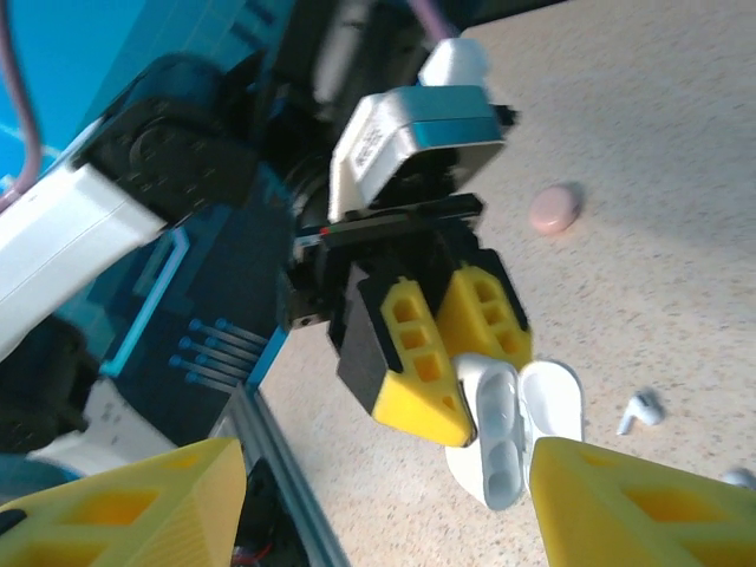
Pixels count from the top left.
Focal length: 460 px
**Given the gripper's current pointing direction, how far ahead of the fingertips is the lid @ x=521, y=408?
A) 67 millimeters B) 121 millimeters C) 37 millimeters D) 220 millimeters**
A

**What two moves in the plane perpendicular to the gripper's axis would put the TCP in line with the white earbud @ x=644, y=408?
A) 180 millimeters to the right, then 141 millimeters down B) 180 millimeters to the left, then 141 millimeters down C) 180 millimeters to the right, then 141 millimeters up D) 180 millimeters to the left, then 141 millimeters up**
A

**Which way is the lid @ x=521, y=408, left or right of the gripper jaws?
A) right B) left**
A

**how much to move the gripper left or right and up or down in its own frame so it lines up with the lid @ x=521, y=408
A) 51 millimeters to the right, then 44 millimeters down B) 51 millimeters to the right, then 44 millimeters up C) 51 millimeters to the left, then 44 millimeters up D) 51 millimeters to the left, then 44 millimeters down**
A

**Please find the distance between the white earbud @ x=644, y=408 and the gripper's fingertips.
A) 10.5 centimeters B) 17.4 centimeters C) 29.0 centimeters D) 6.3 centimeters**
C

